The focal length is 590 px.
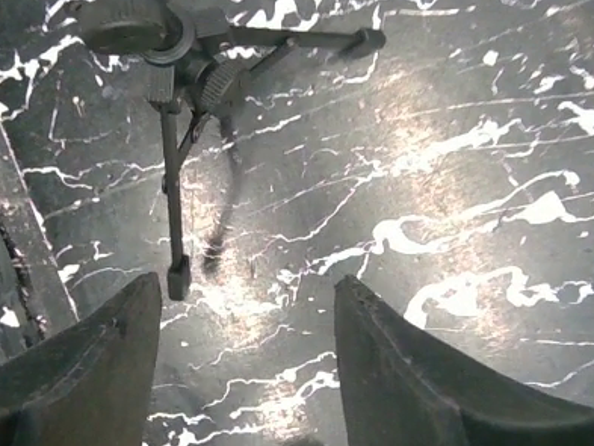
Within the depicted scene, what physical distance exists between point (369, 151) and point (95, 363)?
23.8 cm

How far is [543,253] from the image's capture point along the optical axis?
0.308 meters

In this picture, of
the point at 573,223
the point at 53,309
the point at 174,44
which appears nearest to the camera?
the point at 174,44

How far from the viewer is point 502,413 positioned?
0.226 ft

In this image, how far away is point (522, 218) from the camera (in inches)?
12.10

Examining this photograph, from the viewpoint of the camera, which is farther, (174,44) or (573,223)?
(573,223)

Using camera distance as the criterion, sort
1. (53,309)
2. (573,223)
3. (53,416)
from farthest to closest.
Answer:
1. (53,309)
2. (573,223)
3. (53,416)

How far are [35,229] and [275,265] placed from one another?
0.140 metres

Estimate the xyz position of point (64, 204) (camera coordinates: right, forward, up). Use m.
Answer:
(-0.131, 0.324, 0.010)

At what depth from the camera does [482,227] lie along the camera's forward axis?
1.014 feet

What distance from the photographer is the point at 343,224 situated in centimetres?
31.4

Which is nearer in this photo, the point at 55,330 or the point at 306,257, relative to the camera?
the point at 306,257

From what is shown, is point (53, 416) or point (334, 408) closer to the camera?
point (53, 416)

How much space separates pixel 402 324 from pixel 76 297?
0.262 m

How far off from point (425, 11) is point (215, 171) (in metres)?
0.135

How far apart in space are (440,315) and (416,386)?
0.789ft

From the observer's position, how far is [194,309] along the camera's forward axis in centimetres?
32.3

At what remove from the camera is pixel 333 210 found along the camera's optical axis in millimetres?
313

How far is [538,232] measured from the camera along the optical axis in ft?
1.009

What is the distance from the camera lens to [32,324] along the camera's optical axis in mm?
338

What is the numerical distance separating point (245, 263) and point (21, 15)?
18.6 cm

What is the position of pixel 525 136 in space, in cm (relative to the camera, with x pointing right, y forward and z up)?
(11.3, 30.4, 4.3)

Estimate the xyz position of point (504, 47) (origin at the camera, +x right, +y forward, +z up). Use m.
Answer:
(0.103, 0.301, 0.087)
